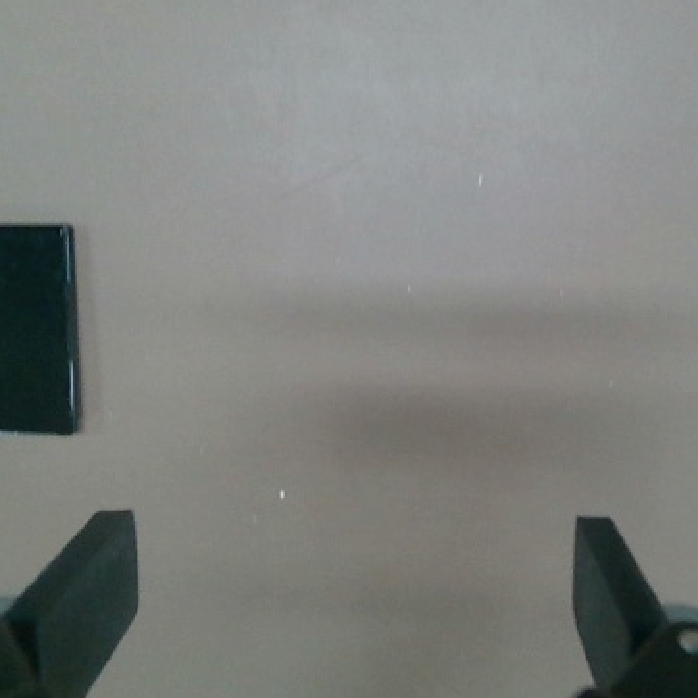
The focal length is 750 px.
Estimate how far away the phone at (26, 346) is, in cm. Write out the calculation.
Actual size ≈ 15.4 cm
Edges: (23, 226), (29, 432)
Size in the image = sqrt((29 - 23)^2 + (432 - 226)^2) = 206 px
Distance from the camera = focal length * actual size / size in the image = 750 * 15.4 / 206 = 56.1 cm
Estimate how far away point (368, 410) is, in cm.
55.1
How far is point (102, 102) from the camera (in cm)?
53.3
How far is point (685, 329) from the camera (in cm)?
53.9
